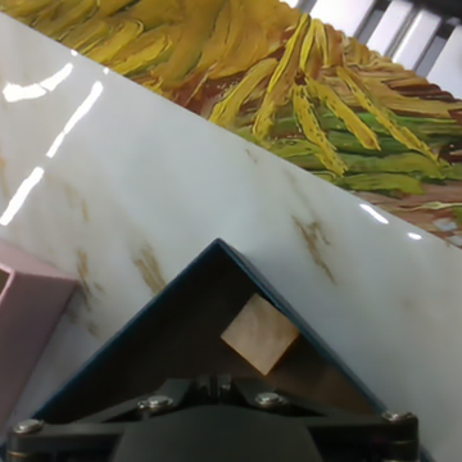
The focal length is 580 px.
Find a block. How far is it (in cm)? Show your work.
Position in the image: (261, 334)
Endpoints: (238, 315), (284, 354)
Apparent size = √((284 − 238)² + (354 − 315)²) = 60 px
Real size ≈ 3.0 cm
Distance from the camera = focal length × real size / apparent size = 580 × 3.0 / 60 = 29.0 cm
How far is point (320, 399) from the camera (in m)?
0.32
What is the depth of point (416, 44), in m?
0.34
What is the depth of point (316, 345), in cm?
25.5
